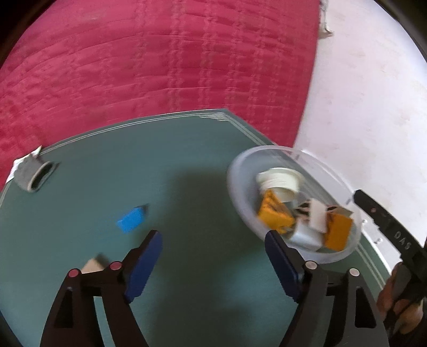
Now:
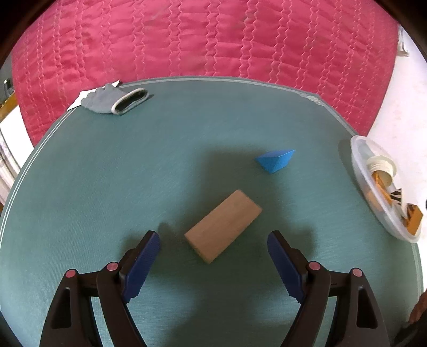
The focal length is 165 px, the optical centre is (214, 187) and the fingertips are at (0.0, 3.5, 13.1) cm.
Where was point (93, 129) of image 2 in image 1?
[19, 209]
